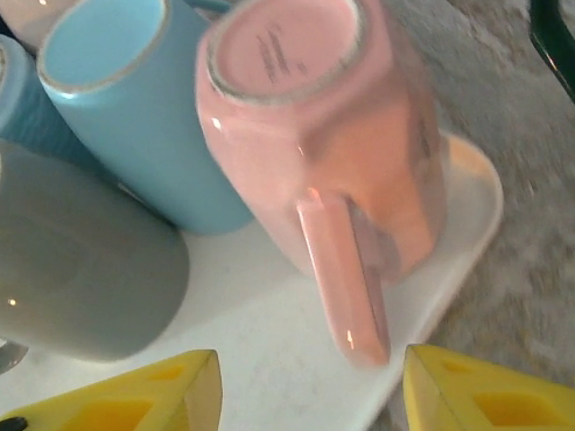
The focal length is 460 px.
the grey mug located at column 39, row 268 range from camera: 16.7 centimeters.
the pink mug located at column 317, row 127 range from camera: 11.5 centimeters.
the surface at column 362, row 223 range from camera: 13.9 centimeters.
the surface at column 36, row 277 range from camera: 16.8 centimeters.
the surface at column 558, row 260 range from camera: 18.6 centimeters.
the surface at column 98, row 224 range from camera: 18.6 centimeters.
